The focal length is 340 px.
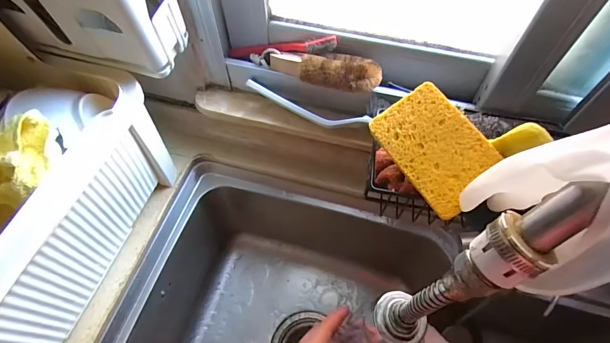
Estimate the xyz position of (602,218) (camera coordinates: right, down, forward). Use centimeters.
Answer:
(12.7, 2.0, 14.7)

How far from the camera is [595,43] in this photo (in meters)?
0.371

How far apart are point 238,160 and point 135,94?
0.685ft

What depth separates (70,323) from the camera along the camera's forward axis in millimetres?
393

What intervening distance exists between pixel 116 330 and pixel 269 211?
0.347 m

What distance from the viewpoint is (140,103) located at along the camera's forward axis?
412mm

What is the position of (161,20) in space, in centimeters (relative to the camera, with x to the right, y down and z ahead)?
(-15.8, -16.6, 37.7)

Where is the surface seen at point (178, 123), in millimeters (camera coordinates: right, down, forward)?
(-209, -79, 566)

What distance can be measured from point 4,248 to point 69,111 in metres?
0.158

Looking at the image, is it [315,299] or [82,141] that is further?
[315,299]

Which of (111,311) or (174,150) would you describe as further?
(174,150)

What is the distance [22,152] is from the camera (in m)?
0.330

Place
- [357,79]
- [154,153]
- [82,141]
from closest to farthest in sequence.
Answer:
[82,141] < [357,79] < [154,153]

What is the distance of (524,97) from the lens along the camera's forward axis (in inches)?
16.46

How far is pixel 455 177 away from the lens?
28.4cm

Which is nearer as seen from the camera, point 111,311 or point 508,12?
point 111,311

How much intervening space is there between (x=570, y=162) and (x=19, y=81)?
29.83 inches

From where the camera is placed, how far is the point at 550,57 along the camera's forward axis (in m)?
0.369

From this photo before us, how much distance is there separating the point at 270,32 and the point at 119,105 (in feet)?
0.745

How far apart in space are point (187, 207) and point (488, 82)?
475mm

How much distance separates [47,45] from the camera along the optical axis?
40.9 cm

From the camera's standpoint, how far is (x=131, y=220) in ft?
1.547

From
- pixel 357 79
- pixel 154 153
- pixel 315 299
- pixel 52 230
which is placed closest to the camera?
pixel 52 230
